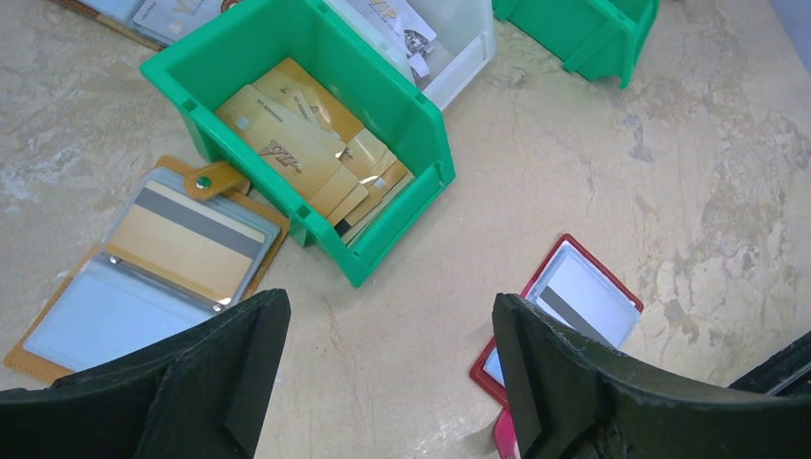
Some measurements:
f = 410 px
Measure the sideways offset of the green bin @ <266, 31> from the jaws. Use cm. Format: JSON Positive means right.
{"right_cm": -9.3}
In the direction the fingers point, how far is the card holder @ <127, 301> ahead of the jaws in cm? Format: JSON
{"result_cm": 6.1}
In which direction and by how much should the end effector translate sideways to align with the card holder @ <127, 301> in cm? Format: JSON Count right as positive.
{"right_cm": -17.4}
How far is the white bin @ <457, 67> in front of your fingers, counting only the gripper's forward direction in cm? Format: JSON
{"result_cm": 24.5}
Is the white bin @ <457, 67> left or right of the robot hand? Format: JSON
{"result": "right"}
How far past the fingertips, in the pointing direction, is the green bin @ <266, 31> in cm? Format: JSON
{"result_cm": 21.5}
